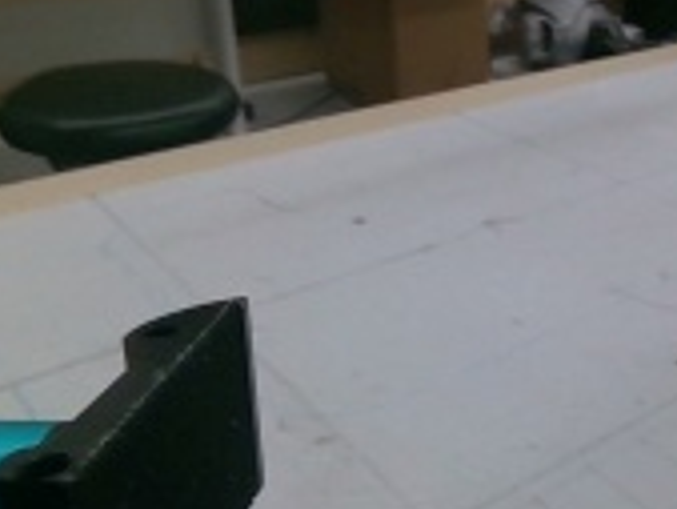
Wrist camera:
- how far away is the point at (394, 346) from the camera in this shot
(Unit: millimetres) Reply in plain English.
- 285 millimetres or so.
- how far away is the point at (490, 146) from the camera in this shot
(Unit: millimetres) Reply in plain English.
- 448 millimetres or so.
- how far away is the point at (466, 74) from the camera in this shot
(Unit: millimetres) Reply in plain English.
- 2457 millimetres or so.
